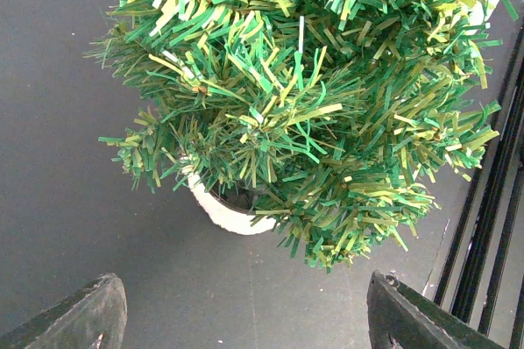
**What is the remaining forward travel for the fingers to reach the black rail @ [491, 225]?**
about 235 millimetres

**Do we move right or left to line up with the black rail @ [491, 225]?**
right

